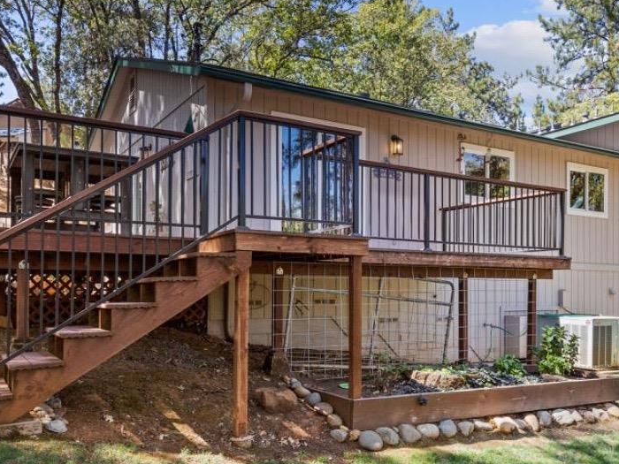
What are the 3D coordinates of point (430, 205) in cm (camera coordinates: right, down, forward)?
(186, -41, 910)

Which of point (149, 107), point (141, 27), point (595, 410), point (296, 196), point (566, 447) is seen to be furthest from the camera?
point (141, 27)

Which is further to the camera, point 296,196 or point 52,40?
point 52,40

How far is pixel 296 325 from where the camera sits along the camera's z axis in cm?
814

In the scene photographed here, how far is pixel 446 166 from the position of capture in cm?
941

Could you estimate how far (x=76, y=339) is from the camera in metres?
4.50

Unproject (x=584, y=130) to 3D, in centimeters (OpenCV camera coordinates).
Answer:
(588, -218, 1235)

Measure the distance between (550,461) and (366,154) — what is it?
194 inches

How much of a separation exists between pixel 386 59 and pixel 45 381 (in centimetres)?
1936

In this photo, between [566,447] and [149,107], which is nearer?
[566,447]

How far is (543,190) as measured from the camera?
25.1 feet

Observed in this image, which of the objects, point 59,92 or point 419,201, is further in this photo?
point 59,92

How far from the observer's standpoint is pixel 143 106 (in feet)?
30.9

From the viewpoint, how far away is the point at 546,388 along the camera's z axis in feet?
21.1

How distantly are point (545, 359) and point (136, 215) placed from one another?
234 inches

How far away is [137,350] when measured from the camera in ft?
21.8

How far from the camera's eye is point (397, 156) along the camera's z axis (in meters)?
8.85

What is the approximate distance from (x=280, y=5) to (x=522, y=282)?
10.9 meters

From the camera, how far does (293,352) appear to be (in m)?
7.85

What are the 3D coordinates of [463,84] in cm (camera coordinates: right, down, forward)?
(753, -719, 2865)

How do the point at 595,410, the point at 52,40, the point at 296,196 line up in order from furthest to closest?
the point at 52,40 > the point at 296,196 > the point at 595,410

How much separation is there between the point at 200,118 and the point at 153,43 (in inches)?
440

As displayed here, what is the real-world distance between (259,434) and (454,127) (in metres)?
6.08
